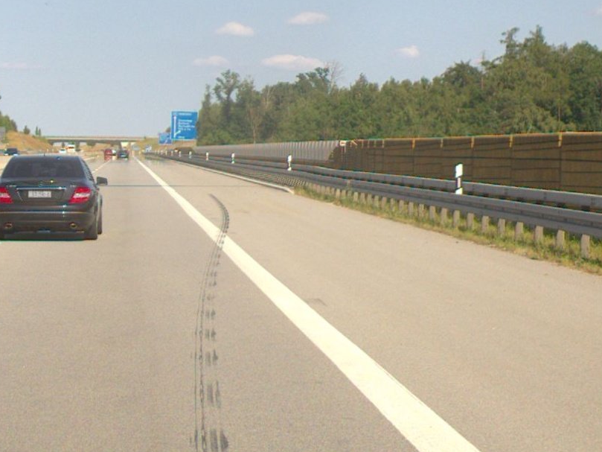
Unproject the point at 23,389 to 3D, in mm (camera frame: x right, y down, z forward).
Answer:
(-1764, 1031, 16190)

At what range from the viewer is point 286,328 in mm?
21454

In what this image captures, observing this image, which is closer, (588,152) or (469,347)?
(469,347)

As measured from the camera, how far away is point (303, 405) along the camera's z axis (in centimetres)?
1509

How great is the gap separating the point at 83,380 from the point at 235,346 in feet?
9.68

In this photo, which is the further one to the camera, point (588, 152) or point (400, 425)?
point (588, 152)

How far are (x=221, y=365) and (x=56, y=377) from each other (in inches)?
56.3

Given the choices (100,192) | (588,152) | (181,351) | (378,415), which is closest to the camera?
(378,415)

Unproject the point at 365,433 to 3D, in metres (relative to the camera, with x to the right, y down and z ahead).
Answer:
(0.35, 1.11, 13.87)

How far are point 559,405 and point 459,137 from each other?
50612 mm

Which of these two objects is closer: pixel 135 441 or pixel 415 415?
pixel 135 441

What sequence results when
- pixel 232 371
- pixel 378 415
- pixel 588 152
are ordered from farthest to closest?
1. pixel 588 152
2. pixel 232 371
3. pixel 378 415

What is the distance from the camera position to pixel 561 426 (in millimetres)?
14156

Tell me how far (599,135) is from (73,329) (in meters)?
25.4

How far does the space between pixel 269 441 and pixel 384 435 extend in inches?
25.2

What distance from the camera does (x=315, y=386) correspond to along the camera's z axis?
16.5 meters

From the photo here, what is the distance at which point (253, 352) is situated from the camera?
62.1 feet

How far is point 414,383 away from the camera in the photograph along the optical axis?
1659 centimetres

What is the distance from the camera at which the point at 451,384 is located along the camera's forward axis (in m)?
16.6

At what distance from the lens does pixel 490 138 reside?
60247mm

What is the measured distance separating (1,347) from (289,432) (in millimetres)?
5682

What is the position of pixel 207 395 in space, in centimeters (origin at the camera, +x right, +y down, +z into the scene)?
(-57, 103, 1569)

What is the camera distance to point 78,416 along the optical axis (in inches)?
565
